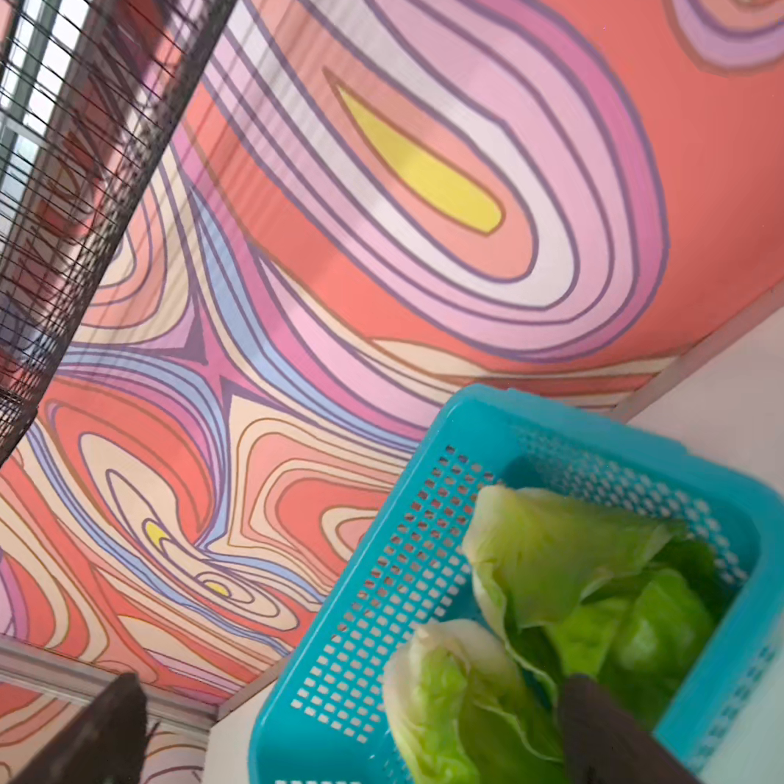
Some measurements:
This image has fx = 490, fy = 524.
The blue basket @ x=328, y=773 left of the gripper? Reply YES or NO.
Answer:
YES
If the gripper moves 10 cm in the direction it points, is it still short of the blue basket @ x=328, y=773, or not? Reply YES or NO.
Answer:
YES
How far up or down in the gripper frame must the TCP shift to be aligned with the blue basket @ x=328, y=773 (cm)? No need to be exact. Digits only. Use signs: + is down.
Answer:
35
